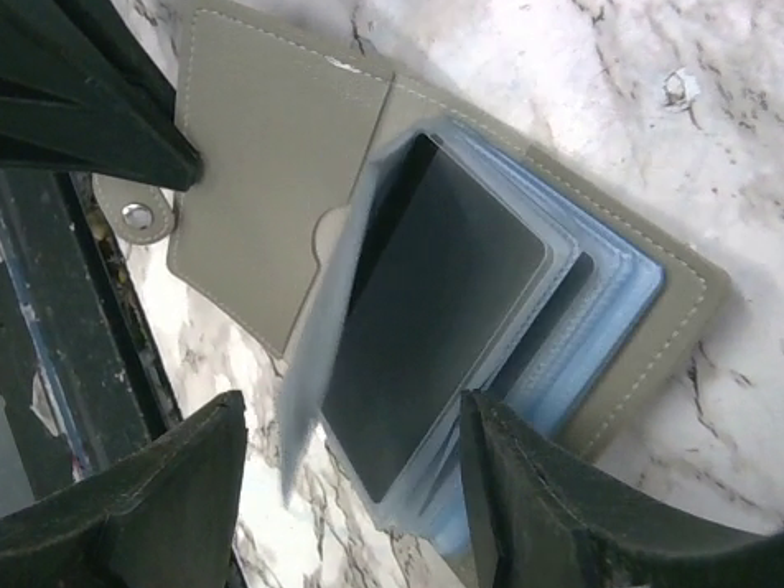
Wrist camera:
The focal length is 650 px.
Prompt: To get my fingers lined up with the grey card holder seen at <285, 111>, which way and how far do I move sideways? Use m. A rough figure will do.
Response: left: 0.02 metres

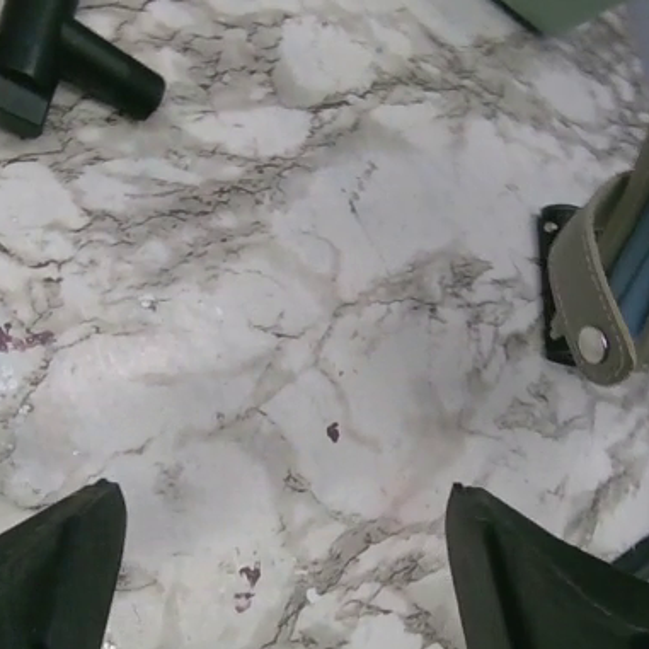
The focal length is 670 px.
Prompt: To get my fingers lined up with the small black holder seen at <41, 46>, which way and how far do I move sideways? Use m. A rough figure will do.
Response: left: 0.09 metres

